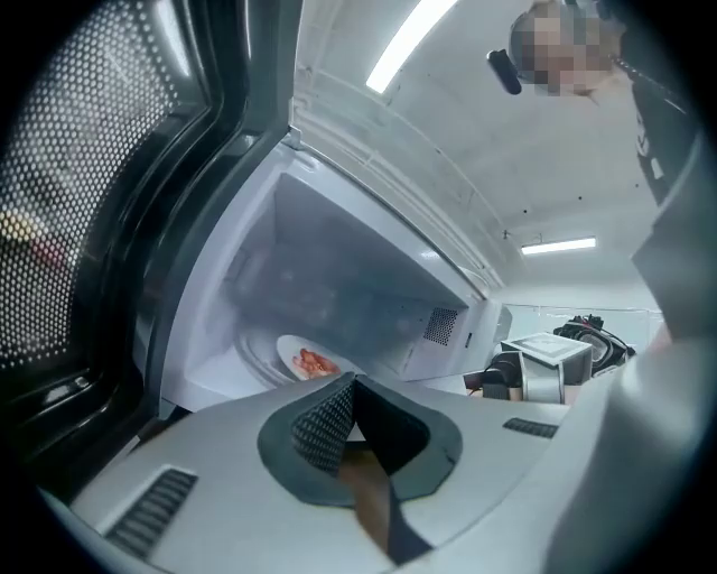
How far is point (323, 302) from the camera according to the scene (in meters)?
0.39

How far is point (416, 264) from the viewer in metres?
0.17

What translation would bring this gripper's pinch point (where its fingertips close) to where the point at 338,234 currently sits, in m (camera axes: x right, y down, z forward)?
(-0.030, -0.111, 0.077)

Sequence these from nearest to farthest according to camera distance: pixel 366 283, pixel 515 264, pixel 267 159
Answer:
pixel 267 159
pixel 366 283
pixel 515 264

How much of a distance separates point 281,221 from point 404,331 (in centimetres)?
26.9

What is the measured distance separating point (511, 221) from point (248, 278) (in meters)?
4.14

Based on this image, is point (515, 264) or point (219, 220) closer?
point (219, 220)

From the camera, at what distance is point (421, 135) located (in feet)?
5.97

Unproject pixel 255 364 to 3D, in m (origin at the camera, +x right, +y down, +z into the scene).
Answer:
(-0.112, 0.087, 0.159)

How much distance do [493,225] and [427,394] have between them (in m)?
3.74

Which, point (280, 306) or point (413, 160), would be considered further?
point (413, 160)

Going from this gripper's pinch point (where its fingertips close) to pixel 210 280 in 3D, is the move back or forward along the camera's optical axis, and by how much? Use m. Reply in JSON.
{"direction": "back", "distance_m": 0.019}

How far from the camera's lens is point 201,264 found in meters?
0.08

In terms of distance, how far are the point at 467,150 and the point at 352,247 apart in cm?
304.6

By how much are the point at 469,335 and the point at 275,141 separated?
31.8 cm

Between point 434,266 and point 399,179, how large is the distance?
7.719 feet

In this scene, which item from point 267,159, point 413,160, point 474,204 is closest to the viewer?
point 267,159

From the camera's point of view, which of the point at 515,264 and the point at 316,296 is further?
the point at 515,264

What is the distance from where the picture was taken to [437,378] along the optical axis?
0.690 ft

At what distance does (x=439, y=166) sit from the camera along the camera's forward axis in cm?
216.6

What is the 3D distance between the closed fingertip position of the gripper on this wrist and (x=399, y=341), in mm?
206

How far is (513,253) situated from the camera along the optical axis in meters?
2.77

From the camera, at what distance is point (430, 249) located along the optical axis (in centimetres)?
17.6

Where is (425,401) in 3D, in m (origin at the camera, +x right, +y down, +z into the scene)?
(0.030, 0.052, 0.064)

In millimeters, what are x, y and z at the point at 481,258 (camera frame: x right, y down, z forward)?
(2223, -492, 2660)

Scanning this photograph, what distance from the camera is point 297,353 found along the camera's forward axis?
20.4cm

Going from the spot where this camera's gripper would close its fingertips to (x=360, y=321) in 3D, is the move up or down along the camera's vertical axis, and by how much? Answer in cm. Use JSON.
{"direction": "down", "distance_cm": 3.8}
